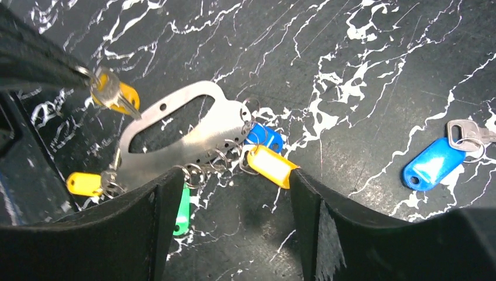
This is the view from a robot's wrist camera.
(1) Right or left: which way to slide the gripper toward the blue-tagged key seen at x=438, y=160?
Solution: Right
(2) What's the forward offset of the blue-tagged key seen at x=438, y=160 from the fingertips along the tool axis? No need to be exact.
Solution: Around 2 cm
